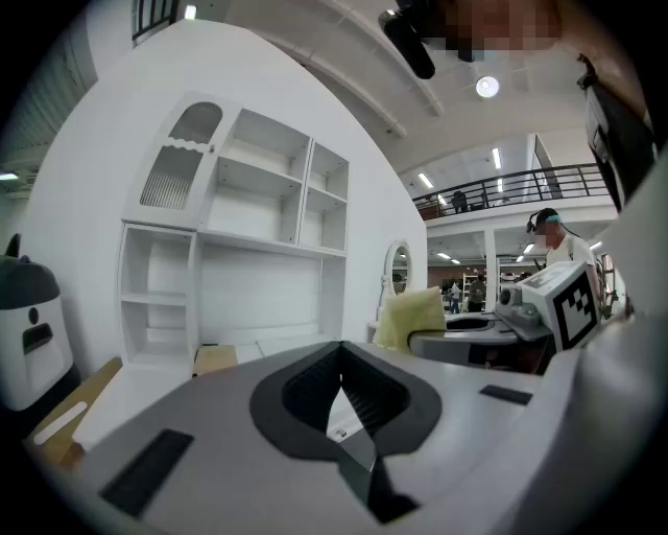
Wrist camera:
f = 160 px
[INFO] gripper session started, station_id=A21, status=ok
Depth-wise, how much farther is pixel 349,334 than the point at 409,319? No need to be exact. 1042 mm
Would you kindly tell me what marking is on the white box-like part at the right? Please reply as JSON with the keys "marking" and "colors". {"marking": "square blocky fiducial-style pattern", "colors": ["black", "white"]}
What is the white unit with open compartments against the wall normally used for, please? Storing and displaying items
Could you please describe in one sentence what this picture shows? A fisheye view from a grey gripper device shows a white shelving unit against a white wall, with a person and another device off to the right in a large indoor space with an upper railing.
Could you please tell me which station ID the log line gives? A21
